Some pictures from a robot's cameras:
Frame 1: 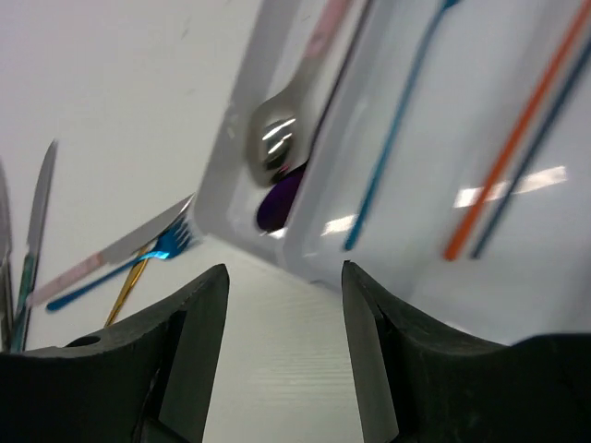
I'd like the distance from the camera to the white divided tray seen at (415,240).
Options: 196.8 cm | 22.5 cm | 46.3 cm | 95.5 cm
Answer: 22.5 cm
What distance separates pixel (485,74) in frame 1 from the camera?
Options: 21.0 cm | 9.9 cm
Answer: 21.0 cm
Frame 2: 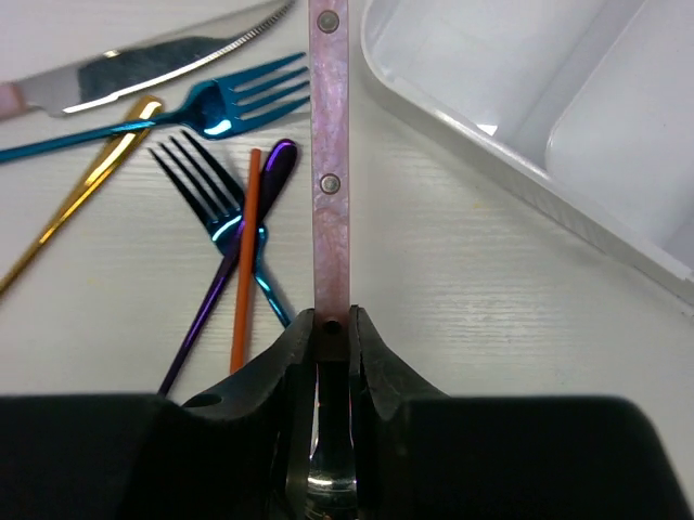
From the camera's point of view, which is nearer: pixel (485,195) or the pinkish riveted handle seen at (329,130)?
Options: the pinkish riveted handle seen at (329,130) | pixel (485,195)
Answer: the pinkish riveted handle seen at (329,130)
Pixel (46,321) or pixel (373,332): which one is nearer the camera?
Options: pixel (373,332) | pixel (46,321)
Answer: pixel (373,332)
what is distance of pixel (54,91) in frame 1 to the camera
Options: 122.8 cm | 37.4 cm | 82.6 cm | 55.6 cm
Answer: 37.4 cm
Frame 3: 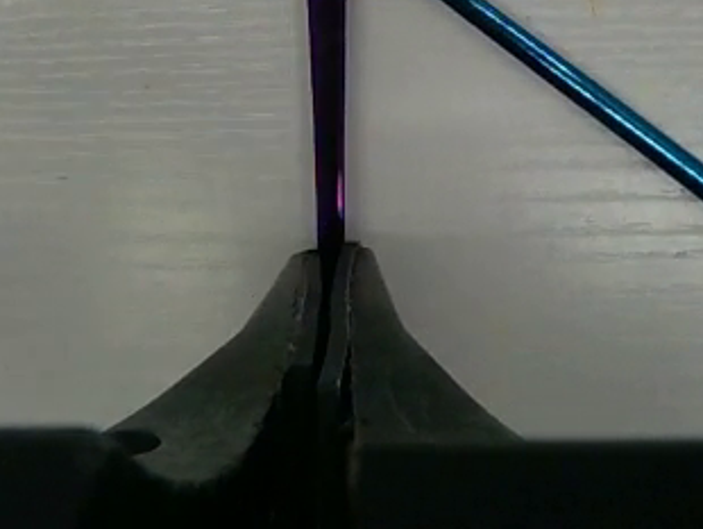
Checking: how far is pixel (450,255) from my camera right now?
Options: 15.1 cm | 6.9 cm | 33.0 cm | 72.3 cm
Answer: 15.1 cm
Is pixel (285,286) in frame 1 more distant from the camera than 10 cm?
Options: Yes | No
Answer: Yes
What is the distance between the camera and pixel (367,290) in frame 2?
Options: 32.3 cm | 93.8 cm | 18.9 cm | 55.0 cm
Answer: 18.9 cm
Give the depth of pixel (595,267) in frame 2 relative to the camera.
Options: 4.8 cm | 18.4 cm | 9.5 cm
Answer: 18.4 cm
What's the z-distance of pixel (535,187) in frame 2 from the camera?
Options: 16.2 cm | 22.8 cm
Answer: 16.2 cm
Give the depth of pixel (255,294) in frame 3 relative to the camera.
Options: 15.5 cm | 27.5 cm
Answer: 15.5 cm
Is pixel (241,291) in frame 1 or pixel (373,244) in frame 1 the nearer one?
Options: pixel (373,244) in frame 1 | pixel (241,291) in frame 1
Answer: pixel (373,244) in frame 1
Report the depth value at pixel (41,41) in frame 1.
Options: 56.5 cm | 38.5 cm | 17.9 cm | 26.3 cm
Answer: 38.5 cm
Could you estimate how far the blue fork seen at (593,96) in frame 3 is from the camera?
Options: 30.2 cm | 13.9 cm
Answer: 13.9 cm
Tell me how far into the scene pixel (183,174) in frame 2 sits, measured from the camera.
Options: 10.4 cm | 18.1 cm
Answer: 18.1 cm
